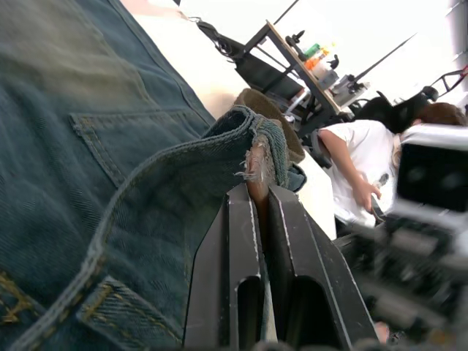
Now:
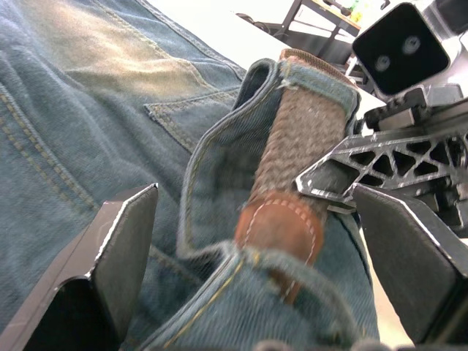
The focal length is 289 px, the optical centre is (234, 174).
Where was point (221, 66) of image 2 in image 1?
[168, 81]
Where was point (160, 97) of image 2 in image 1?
[92, 106]
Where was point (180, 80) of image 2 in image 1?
[120, 88]
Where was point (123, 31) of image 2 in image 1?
[66, 9]
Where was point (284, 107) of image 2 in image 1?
moved
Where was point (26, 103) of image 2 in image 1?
out of view
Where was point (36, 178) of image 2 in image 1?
out of view
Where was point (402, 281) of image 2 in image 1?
on the gripper
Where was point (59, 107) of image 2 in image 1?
out of view
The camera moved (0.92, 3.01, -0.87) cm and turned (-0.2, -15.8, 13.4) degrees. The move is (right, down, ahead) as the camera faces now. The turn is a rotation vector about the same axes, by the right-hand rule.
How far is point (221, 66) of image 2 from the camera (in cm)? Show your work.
Match in image 1: (168, 81)
Lens distortion: small
Without the rotation = (168, 81) rotated by (0.2, 15.8, -13.4) degrees = (229, 91)
Parallax in y = 91 - 66 = 25 px
Pixels from centre = 91 - 174 = -83 px
Depth = (focal length * move down - pixels from centre * move ahead) / parallax = (289 * 3.01 - (-83) * (-0.87)) / 25 = (869.89 - 72.21) / 25 = 797.68 / 25 = 31.9 cm
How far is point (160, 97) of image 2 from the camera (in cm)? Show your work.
Match in image 1: (92, 106)
Lens distortion: small
Without the rotation = (92, 106) rotated by (0.2, 15.8, -13.4) degrees = (170, 134)
Parallax in y = 134 - 97 = 37 px
Pixels from centre = 134 - 174 = -40 px
Depth = (focal length * move down - pixels from centre * move ahead) / parallax = (289 * 3.01 - (-40) * (-0.87)) / 37 = (869.89 - 34.8) / 37 = 835.09 / 37 = 22.6 cm
